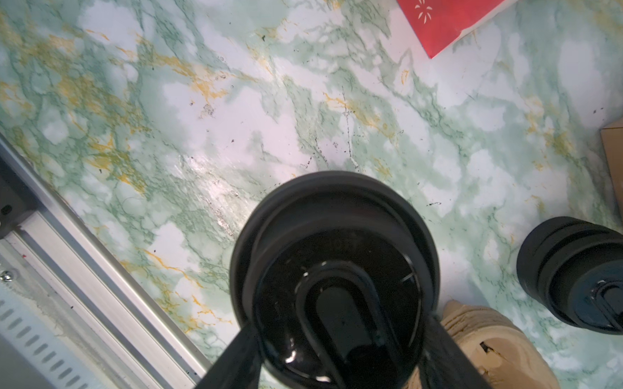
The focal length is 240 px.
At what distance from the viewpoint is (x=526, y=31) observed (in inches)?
7.58

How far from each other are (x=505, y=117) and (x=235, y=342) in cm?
27.0

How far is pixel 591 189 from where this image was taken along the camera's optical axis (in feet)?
0.689

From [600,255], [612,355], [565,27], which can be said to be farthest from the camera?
[612,355]

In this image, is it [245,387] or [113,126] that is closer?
[245,387]

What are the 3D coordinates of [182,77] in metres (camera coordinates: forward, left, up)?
(0.222, 0.114, 0.098)

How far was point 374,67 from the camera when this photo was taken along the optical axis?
20.8cm

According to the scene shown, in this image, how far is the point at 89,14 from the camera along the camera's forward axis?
8.63 inches

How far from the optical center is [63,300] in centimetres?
26.3

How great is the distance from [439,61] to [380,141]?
86 millimetres

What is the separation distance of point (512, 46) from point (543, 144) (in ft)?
0.306

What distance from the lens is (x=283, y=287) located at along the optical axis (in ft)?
0.276

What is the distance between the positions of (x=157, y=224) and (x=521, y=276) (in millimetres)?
369

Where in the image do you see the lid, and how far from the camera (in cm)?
[331,262], 8.1 cm

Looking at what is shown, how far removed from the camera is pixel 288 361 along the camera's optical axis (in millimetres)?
88

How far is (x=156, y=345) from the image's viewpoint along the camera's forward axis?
26.7 cm

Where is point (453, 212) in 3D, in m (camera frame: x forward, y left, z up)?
(0.224, -0.143, -0.017)

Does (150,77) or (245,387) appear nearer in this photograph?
(245,387)
